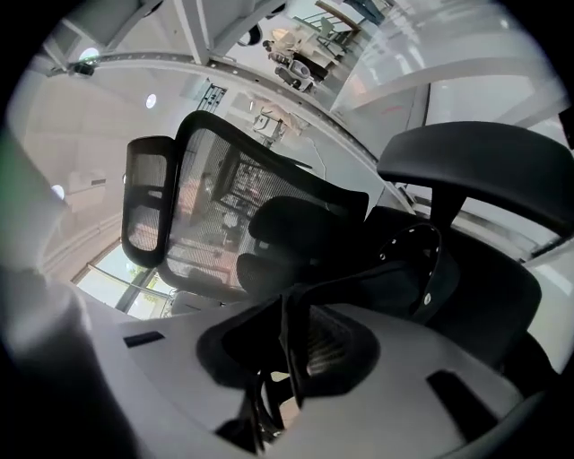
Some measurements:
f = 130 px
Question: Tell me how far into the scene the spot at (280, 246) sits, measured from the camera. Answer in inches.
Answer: Somewhere near 15 inches.

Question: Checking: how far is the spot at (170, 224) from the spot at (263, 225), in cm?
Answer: Estimated: 30 centimeters.

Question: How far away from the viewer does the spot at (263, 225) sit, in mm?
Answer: The depth is 349 millimeters.

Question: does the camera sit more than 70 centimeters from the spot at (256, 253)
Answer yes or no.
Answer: no

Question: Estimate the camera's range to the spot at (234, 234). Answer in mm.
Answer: 357 millimeters from the camera.

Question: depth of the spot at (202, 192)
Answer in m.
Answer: Around 0.32 meters.

